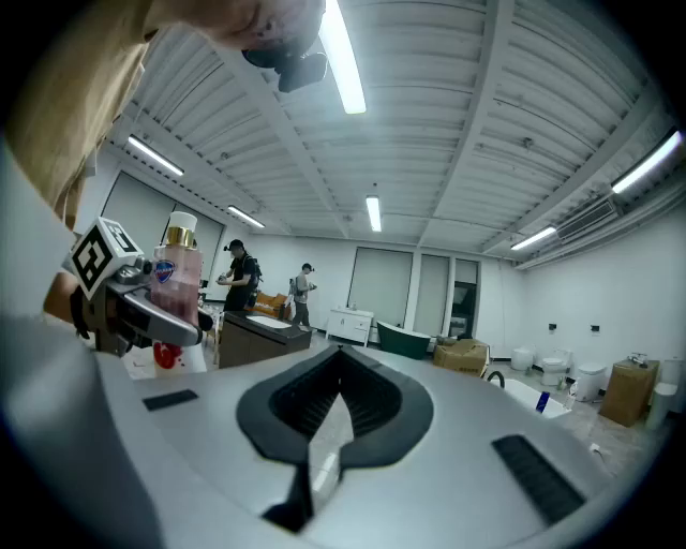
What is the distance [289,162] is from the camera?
2.109 meters

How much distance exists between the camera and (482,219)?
7.881 ft

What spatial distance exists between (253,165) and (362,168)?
5.866ft

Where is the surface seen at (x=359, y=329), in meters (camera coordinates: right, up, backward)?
(0.384, -1.408, -3.567)

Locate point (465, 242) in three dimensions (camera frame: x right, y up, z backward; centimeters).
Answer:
(308.9, 64.6, -346.8)

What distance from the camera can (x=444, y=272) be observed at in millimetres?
3825

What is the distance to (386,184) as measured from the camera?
229.9 centimetres

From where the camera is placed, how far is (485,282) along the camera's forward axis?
3364mm

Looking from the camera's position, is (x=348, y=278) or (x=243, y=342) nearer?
(x=243, y=342)

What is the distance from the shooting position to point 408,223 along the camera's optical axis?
3330 millimetres

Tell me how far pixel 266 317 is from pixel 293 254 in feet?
11.502

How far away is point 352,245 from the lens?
4.527 metres

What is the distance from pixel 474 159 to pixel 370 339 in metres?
4.048

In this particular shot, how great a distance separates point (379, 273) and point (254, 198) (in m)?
3.648

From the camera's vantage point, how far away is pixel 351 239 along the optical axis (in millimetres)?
4565

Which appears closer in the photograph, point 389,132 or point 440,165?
point 389,132

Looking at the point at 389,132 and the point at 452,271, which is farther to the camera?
the point at 452,271
